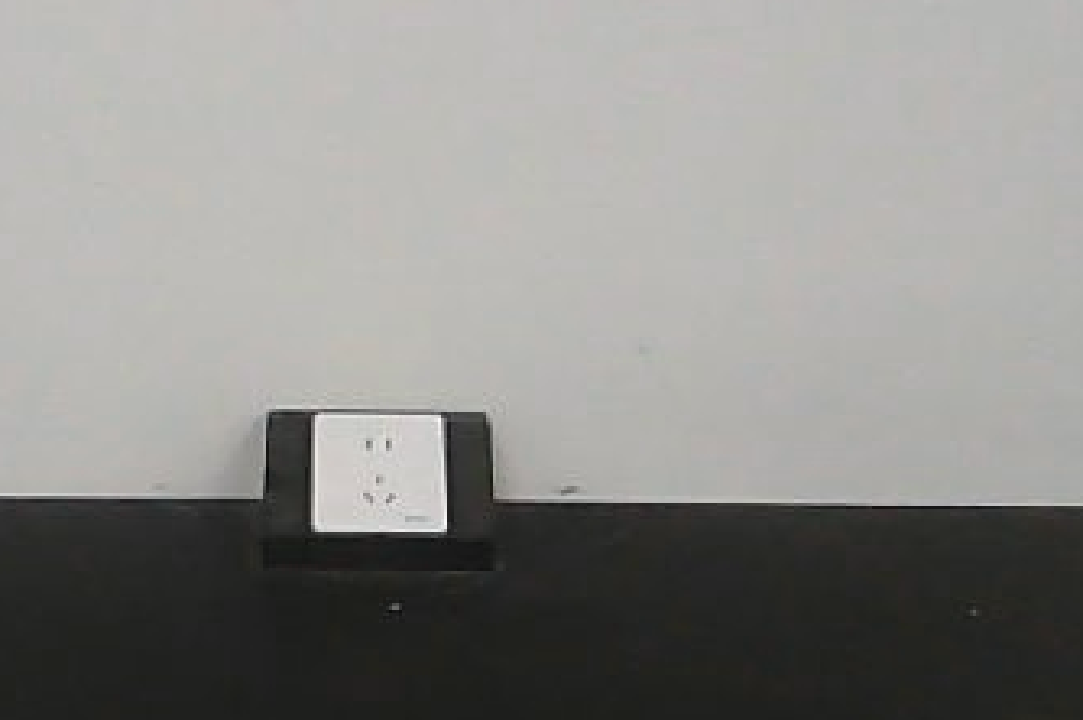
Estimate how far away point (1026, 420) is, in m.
1.07
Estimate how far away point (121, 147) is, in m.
0.98
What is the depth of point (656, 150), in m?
0.97
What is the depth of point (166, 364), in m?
1.04
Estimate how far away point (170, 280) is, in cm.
101.7
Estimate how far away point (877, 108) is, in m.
0.97
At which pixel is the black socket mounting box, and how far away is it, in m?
(471, 543), 0.990 m
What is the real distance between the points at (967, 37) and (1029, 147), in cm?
8.5
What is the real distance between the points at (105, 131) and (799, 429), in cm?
49.7
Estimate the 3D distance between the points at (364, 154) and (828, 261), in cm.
30.5
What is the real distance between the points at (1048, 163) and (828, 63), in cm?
16.0
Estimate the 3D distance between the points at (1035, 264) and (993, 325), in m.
0.05
